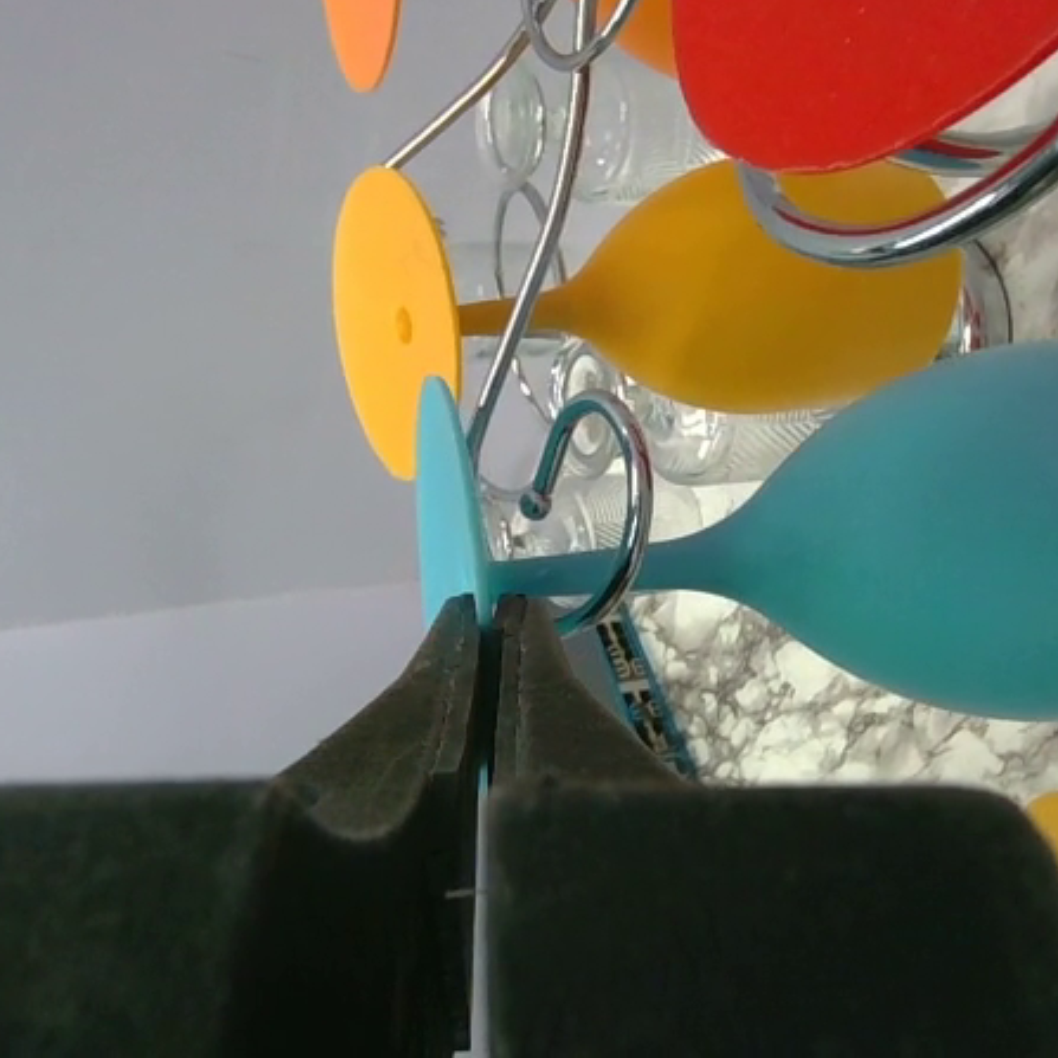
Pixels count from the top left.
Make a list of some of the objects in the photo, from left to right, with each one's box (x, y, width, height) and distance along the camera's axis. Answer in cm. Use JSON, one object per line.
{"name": "clear drinking glass", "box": [476, 52, 246, 152], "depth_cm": 40.5}
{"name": "clear drinking glass", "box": [483, 476, 220, 83], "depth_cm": 46.7}

